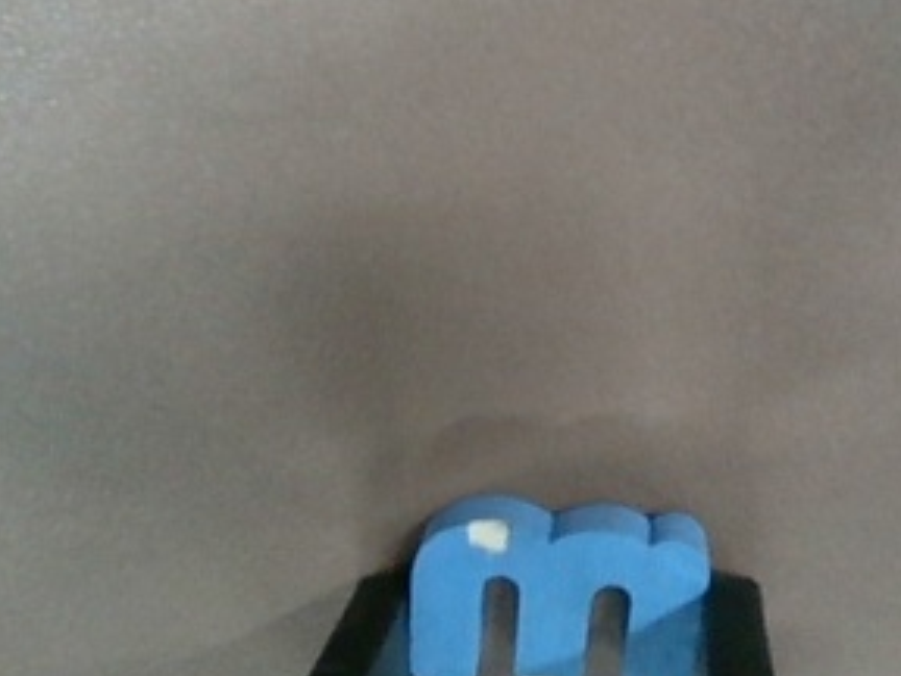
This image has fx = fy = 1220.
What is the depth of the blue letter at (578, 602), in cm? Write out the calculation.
True size: about 3.6 cm
Opposite edges: (408, 589), (701, 613)
Size in the image = sqrt((701 - 408)^2 + (613 - 589)^2) = 294 px
Depth = focal length * true size / size in the image = 1220 * 3.6 / 294 = 14.9 cm
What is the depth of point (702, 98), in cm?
14.3
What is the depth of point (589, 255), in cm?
14.6
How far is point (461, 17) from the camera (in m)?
0.140
